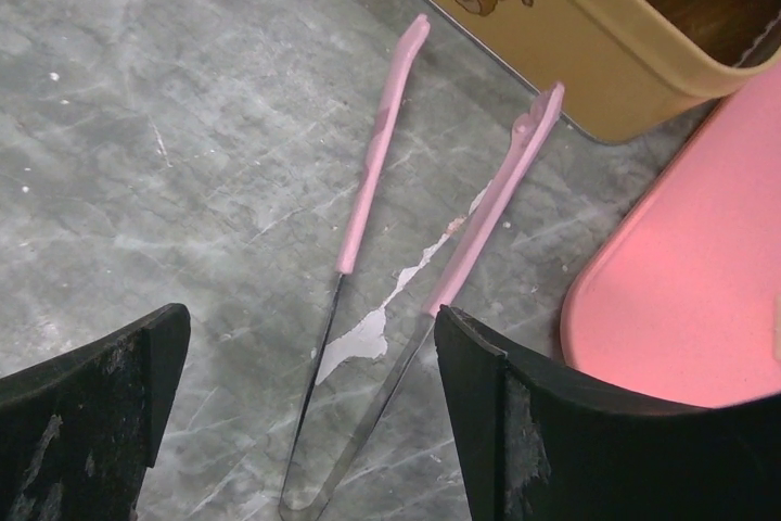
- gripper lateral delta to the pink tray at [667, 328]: Right: 0.14 m.
